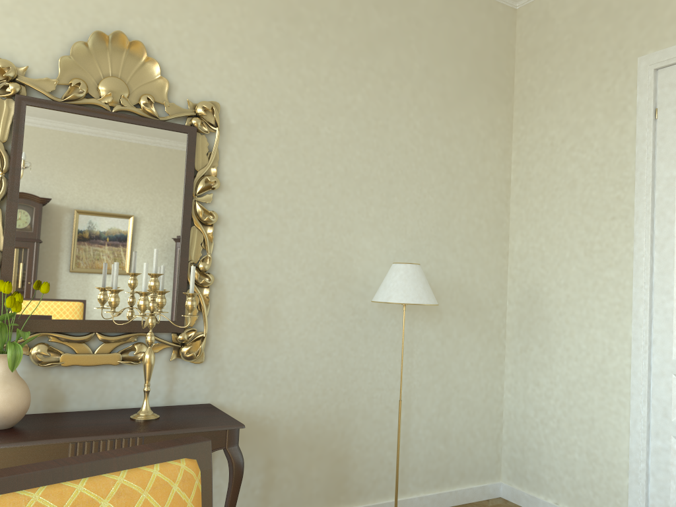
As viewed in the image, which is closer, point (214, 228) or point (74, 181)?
point (74, 181)

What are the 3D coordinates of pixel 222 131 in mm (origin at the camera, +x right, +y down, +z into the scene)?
(-614, -650, 3122)

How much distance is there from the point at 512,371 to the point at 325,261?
1.64 m

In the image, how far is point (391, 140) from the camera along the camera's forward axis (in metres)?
3.68

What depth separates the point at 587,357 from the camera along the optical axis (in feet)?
11.7

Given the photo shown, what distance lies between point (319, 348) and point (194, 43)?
1.79m

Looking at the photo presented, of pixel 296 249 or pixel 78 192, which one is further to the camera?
pixel 296 249

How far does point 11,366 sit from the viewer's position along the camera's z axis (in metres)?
2.27

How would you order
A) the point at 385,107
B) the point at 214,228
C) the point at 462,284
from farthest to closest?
the point at 462,284 → the point at 385,107 → the point at 214,228

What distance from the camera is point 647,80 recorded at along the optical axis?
3.35 meters

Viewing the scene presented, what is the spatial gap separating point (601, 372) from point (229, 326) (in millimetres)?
2203

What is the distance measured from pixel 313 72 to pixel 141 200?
1.27 meters

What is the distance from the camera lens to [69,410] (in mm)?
2713

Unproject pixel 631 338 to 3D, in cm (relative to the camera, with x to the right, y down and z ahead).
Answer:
(168, 49, 334)

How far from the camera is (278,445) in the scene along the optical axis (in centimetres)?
324

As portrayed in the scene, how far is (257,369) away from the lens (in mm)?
3189

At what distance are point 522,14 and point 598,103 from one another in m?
1.04

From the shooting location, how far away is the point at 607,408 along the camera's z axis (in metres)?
3.44

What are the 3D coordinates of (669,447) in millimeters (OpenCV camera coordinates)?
(1767, 1034, 3125)

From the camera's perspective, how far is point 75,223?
2.70 meters

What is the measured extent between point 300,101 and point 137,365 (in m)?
1.69

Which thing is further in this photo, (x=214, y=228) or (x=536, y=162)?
(x=536, y=162)

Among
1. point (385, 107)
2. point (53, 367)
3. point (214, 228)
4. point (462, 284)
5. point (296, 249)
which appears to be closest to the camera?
point (53, 367)
